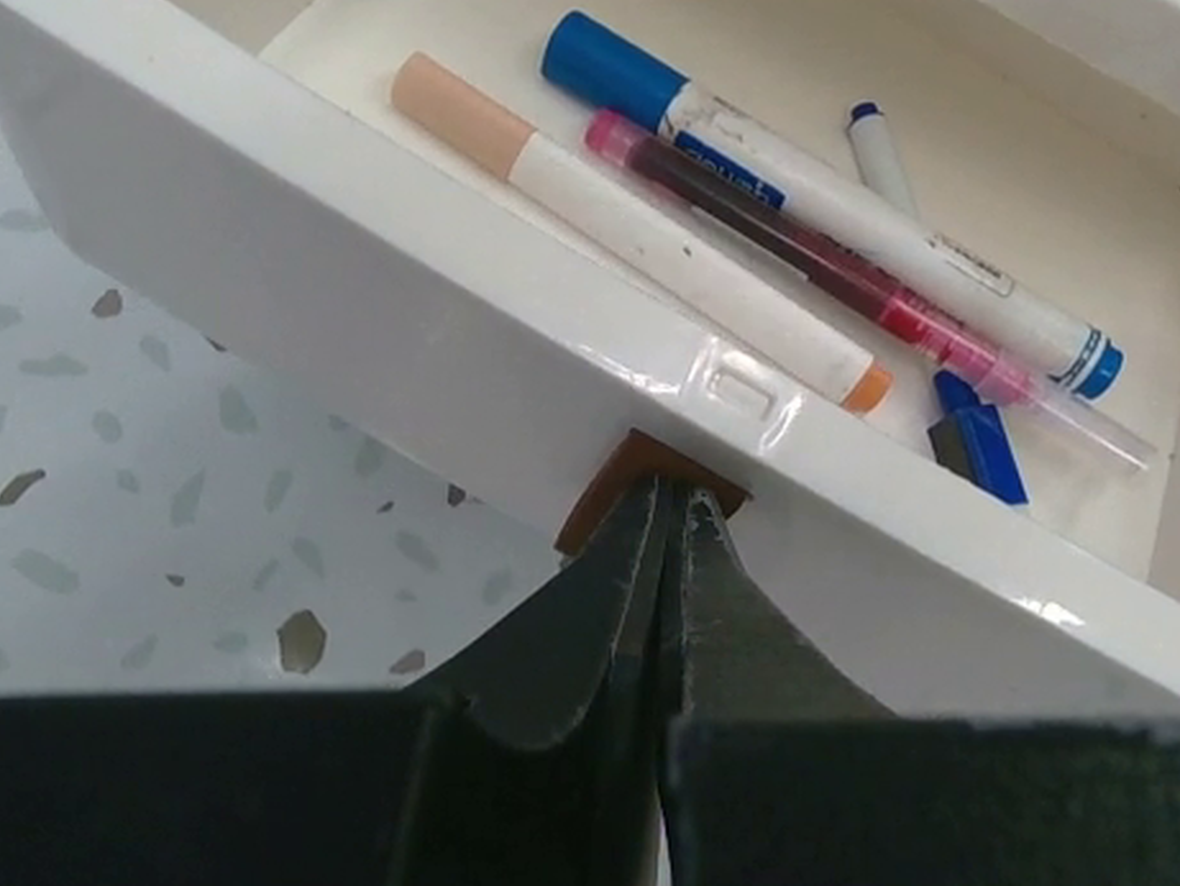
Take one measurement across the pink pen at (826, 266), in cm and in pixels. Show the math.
Physical span ≈ 14.9 cm
Opposite edges: (594, 119), (1143, 467)
Span in pixels = sqrt((1143 - 594)^2 + (467 - 119)^2) = 650 px
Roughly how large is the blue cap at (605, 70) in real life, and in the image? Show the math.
Physical span ≈ 2.9 cm
Opposite edges: (551, 38), (665, 107)
Span in pixels = sqrt((665 - 551)^2 + (107 - 38)^2) = 133 px
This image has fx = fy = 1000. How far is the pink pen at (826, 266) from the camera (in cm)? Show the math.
Distance from the camera = focal length * physical span / span in pixels = 1000 * 14.9 / 650 = 22.9 cm
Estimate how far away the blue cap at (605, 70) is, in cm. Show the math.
Distance from the camera = focal length * physical span / span in pixels = 1000 * 2.9 / 133 = 21.8 cm
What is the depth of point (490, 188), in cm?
20.8
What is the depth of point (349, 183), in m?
0.13
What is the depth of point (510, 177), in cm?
20.7
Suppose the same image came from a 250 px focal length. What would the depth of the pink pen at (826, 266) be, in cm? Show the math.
Distance from the camera = focal length * physical span / span in pixels = 250 * 14.9 / 650 = 5.7 cm
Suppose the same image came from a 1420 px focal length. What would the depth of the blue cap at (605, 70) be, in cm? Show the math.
Distance from the camera = focal length * physical span / span in pixels = 1420 * 2.9 / 133 = 31.0 cm
